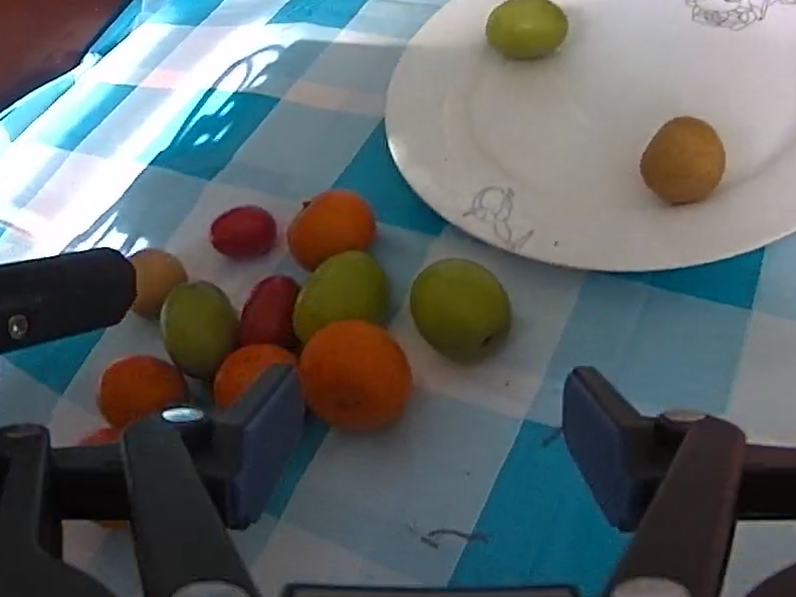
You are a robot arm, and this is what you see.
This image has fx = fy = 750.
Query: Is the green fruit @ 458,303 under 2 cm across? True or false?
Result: false
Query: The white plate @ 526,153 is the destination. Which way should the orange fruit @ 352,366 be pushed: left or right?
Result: right
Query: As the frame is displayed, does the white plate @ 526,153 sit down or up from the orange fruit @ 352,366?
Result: up
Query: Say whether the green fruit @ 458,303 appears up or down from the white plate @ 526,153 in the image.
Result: down
